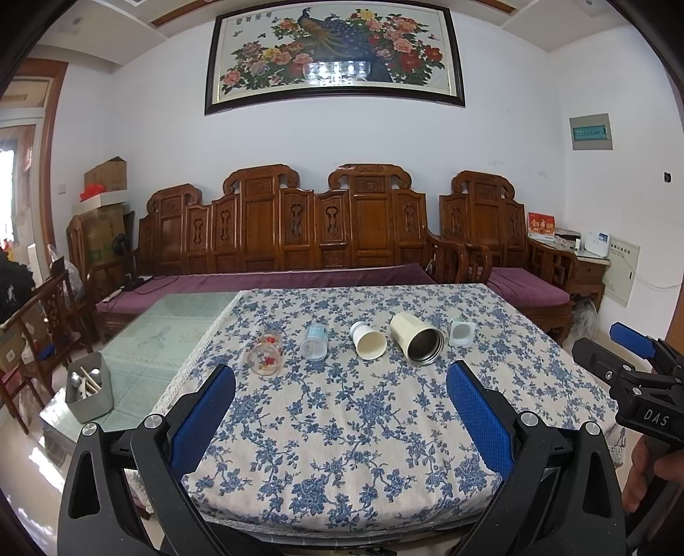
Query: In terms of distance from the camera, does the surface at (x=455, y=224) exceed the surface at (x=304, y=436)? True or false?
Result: true
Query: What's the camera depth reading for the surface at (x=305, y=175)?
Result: 1.57 meters
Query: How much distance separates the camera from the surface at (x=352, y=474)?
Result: 0.31 meters
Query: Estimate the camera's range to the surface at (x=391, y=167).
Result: 1.51 meters
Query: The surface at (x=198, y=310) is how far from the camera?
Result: 0.83 meters
